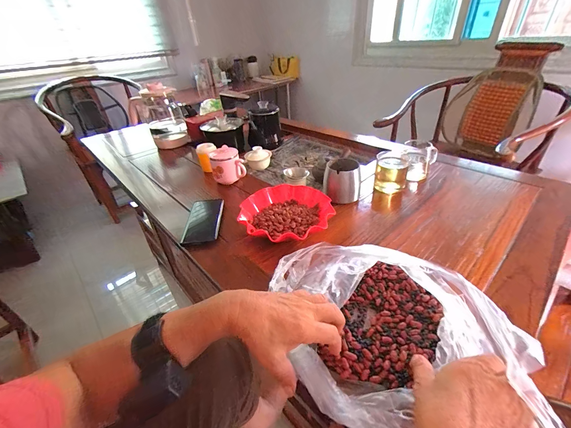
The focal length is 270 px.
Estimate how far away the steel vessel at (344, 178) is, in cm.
63.5
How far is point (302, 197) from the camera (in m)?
0.54
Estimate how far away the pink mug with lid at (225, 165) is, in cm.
75.4
